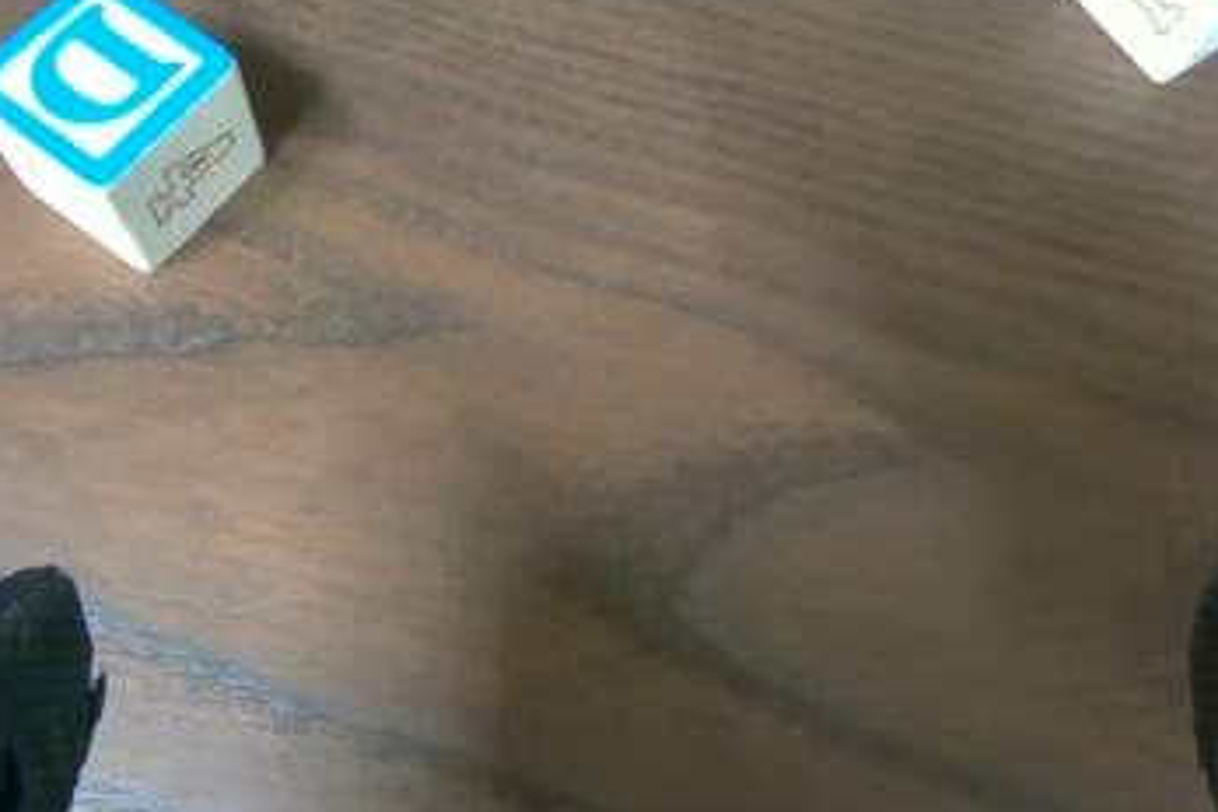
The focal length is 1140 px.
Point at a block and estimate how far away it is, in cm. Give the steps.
Position in the image: (110, 103)
Edge pixels: (30, 21), (218, 209)
Apparent size = sqrt((218 - 30)^2 + (209 - 21)^2) = 266 px
Physical size ≈ 4.0 cm
Distance = focal length * physical size / apparent size = 1140 * 4.0 / 266 = 17.1 cm
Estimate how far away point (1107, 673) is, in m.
0.177
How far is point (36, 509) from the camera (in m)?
0.169
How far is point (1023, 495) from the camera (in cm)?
18.8
